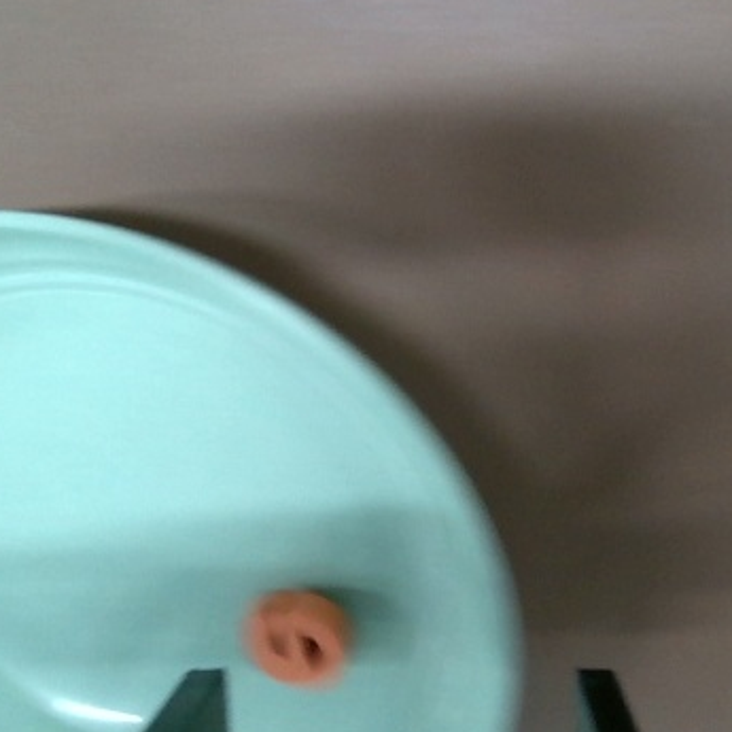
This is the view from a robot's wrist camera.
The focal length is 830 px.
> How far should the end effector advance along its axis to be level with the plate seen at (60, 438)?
25 millimetres along the approach axis.
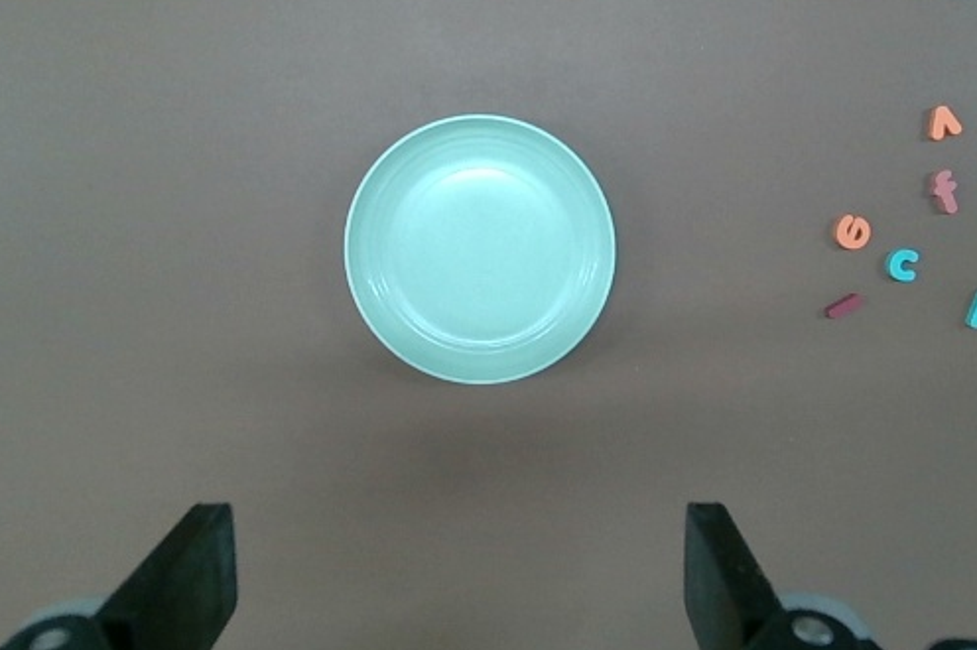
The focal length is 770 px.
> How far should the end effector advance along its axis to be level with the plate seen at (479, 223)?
412 millimetres along the approach axis.
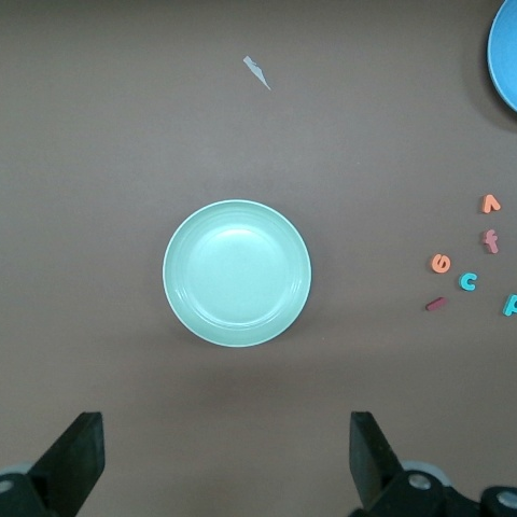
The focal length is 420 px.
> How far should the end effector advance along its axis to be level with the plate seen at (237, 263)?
412 millimetres along the approach axis.
